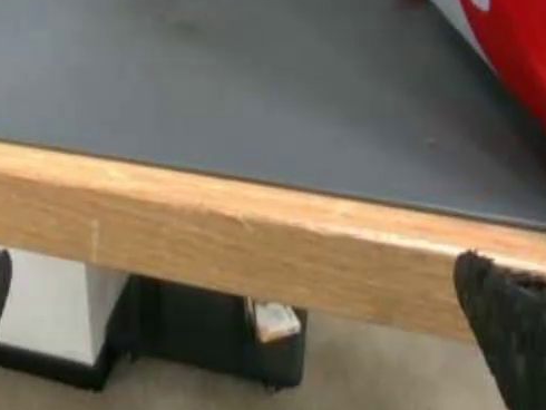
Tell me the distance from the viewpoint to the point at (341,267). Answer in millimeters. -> The point at (341,267) sits about 187 millimeters away.
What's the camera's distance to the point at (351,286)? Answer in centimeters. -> That's 18.9 centimeters.
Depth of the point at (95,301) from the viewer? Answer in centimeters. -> Roughly 112.1 centimeters.
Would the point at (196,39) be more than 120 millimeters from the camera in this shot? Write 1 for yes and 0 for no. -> 1
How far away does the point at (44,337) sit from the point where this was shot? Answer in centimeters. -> Roughly 114.3 centimeters from the viewpoint.
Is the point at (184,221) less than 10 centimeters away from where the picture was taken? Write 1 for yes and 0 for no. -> 0
